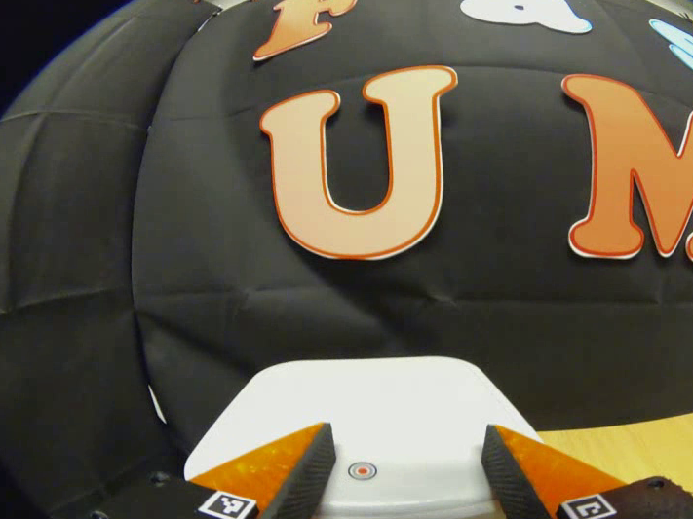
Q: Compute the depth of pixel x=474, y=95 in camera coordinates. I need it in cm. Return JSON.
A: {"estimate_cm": 30.8}
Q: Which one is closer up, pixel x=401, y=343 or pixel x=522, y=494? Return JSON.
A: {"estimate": "pixel x=522, y=494"}
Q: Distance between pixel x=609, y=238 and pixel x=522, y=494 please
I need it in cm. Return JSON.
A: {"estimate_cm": 35.1}
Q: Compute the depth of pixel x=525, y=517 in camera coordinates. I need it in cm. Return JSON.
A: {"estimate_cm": 5.2}
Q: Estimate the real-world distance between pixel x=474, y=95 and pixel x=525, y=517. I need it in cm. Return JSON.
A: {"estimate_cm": 42.2}
